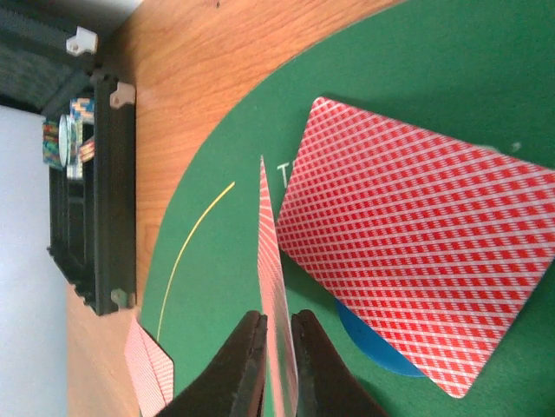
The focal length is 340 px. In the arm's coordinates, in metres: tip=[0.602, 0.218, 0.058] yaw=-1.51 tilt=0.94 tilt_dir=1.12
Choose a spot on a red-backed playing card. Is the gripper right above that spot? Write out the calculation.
Red-backed playing card: at (425, 228)
Spot straight below the gripper: (353, 305)
Error right in the image: about 0.025 m
Error up in the image: about 0.029 m
Image right, in the arm's axes = (cos(yaw), sin(yaw)) = (cos(-1.51), sin(-1.51)) = (0.061, -0.998)
Image up, in the arm's axes = (-sin(yaw), cos(yaw)) = (0.998, 0.061)
Move = error right * image right + error up * image up = 0.025 * (0.061, -0.998) + 0.029 * (0.998, 0.061) = (0.030, -0.023) m
New position = tip + move = (0.602, 0.218) + (0.030, -0.023) = (0.632, 0.195) m
Length of the move = sqrt(0.030^2 + (-0.023)^2) = 0.038 m
Lined up (within 0.02 m)? 0.038 >= 0.02, so no
